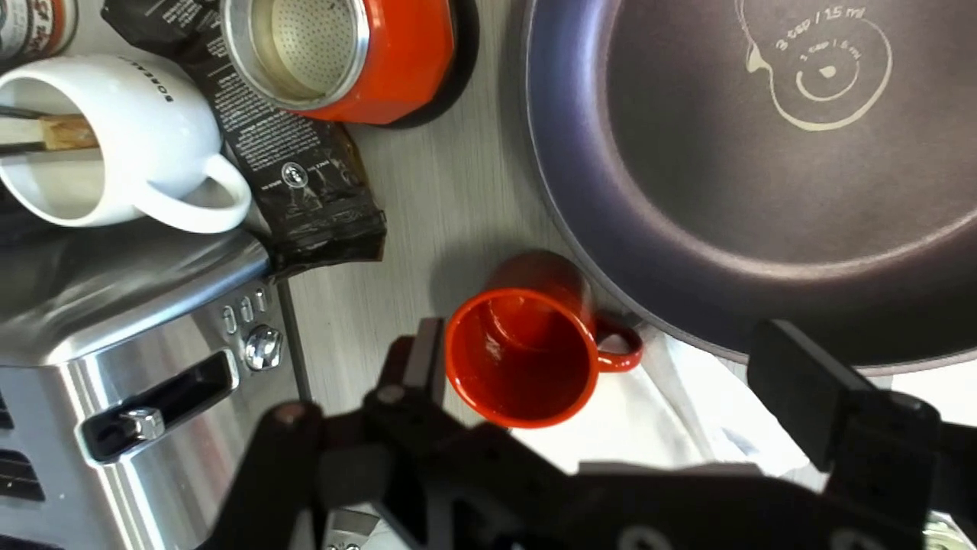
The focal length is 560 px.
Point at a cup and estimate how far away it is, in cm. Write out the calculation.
Pixel: (89, 188)
Edge pixels: (121, 222), (129, 60)
Span in pixels = √((129 - 121)² + (222 - 60)²) = 162 px
Actual span ≈ 10.0 cm
Distance from the camera = focal length × actual span / span in pixels = 560 × 10.0 / 162 = 34.6 cm
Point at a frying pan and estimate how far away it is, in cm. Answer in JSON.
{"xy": [754, 124], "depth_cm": 31.4}
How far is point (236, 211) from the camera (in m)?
0.361
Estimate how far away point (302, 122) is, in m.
0.362
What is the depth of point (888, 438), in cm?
9.7
